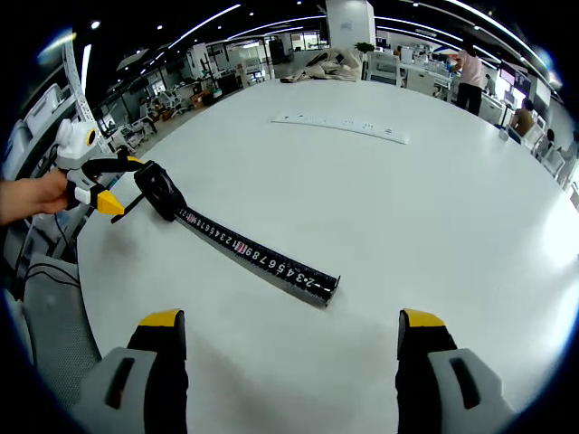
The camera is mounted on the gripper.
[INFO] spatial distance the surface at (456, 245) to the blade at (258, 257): 9.0 in.
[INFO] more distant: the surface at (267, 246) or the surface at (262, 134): The surface at (262, 134).
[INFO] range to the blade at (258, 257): 7.3 in.
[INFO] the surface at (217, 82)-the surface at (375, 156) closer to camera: The surface at (375, 156).
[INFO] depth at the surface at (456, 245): 6.5 in.
